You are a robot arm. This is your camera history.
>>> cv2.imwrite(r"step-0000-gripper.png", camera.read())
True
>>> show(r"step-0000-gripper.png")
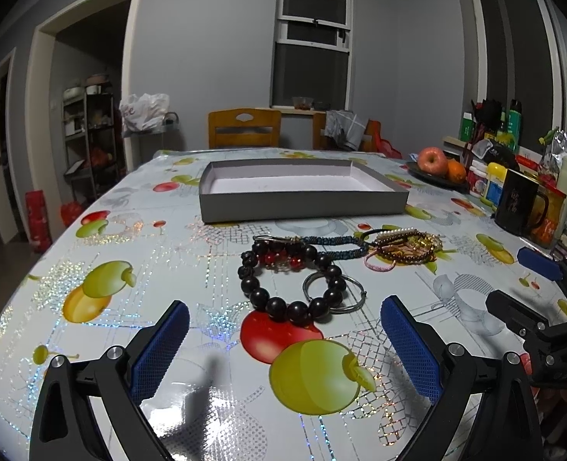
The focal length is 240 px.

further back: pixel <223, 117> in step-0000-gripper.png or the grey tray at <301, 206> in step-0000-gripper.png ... pixel <223, 117> in step-0000-gripper.png
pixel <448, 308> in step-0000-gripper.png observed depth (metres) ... 0.159
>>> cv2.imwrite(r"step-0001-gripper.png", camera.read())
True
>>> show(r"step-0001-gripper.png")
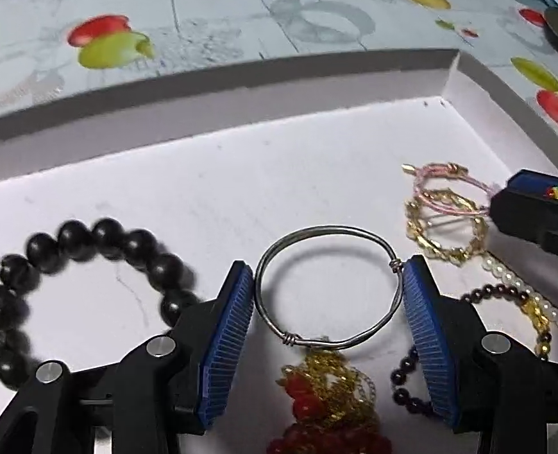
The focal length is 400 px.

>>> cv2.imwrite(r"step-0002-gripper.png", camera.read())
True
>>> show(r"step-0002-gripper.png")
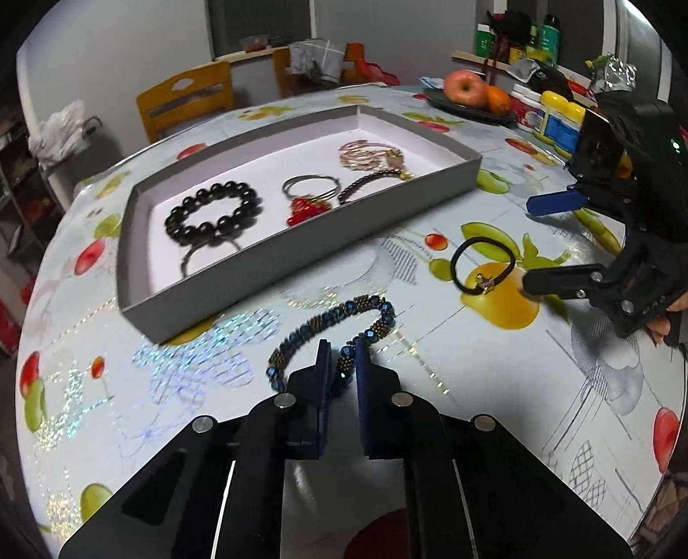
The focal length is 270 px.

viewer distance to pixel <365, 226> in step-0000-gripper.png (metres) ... 0.289
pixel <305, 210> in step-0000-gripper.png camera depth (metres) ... 0.292
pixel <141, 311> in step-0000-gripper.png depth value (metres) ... 0.149
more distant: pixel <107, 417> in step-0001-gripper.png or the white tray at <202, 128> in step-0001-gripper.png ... white tray at <202, 128> in step-0001-gripper.png
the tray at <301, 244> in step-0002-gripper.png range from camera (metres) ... 0.149
